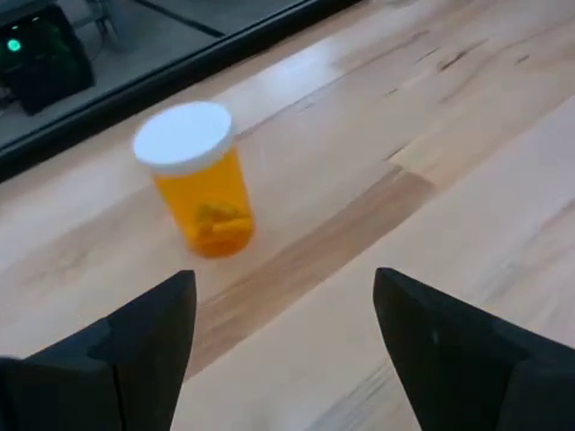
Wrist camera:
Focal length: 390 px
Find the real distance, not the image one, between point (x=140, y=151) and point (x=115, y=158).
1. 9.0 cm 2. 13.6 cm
2
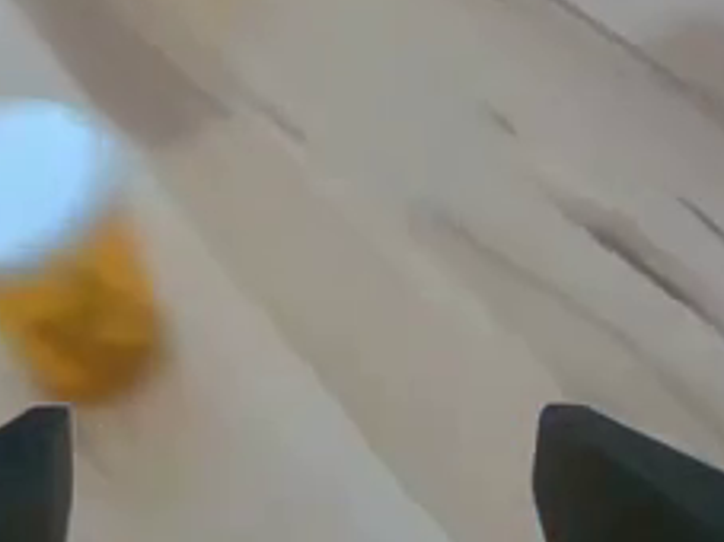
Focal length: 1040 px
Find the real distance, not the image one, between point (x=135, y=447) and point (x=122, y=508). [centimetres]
1.6 cm
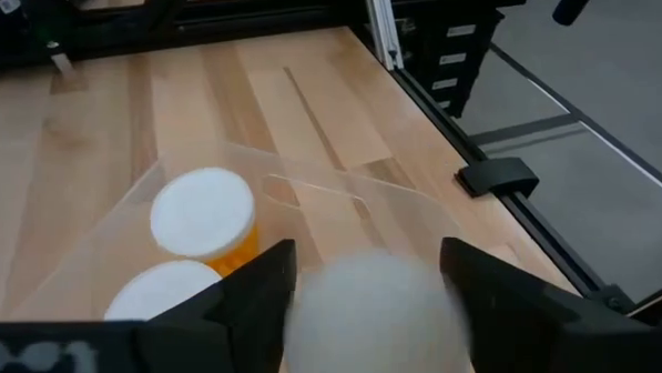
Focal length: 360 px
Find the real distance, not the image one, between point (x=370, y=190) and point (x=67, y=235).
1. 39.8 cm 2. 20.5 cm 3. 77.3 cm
2
